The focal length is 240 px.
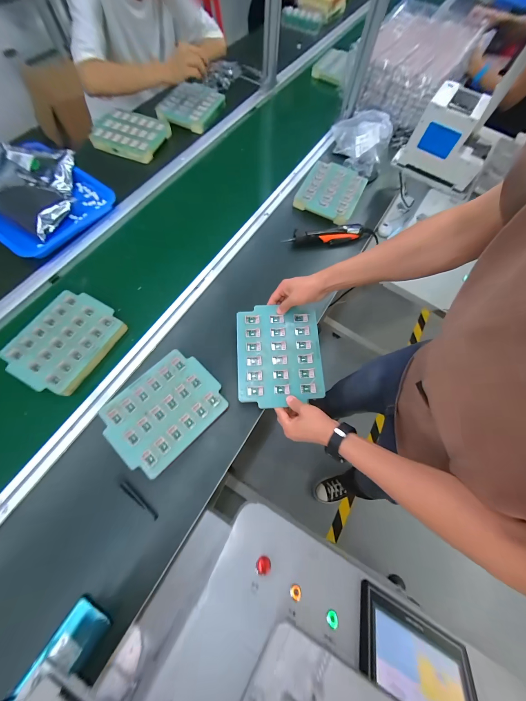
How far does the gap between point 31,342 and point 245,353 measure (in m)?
0.486

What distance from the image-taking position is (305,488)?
114.3 cm

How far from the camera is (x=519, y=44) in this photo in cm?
114.3

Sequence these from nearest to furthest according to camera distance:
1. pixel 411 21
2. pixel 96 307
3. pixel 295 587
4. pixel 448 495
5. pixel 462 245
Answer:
1. pixel 448 495
2. pixel 462 245
3. pixel 295 587
4. pixel 96 307
5. pixel 411 21

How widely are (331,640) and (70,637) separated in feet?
1.362

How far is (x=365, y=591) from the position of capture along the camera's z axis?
437 mm

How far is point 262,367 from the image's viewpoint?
509mm

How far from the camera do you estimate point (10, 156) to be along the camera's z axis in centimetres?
67.8

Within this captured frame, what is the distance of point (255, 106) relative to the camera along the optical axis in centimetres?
91.7

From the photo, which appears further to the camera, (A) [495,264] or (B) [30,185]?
(B) [30,185]

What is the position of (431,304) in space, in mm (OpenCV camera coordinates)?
(484, -133, 690)

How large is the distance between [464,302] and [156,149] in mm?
976

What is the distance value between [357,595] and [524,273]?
563 mm

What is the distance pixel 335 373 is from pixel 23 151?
1.426 m

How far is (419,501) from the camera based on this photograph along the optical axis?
30.3 centimetres

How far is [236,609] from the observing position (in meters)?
0.370

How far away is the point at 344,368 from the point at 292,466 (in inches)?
22.75

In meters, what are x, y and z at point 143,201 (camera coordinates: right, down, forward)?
(-0.375, -0.465, 0.750)

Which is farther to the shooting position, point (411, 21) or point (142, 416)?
point (411, 21)

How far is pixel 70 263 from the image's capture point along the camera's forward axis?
654mm

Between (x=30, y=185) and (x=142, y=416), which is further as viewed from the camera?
(x=30, y=185)

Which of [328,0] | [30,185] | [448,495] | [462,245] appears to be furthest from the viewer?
[328,0]

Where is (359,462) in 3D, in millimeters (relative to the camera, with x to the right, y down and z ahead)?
(144, 167, 357)
